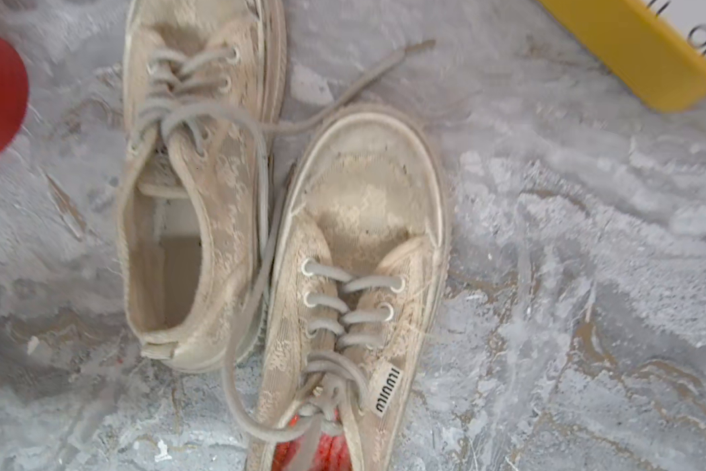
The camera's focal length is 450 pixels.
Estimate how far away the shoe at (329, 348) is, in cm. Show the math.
Actual size ≈ 8.0 cm
Opposite edges: (267, 330), (414, 373)
Apparent size = √((414 - 267)² + (373 - 330)²) = 153 px
Distance = focal length · actual size / apparent size = 450 · 8.0 / 153 = 23.5 cm
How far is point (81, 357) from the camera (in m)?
0.318
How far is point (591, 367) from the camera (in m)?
0.263
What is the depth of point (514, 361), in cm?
27.0
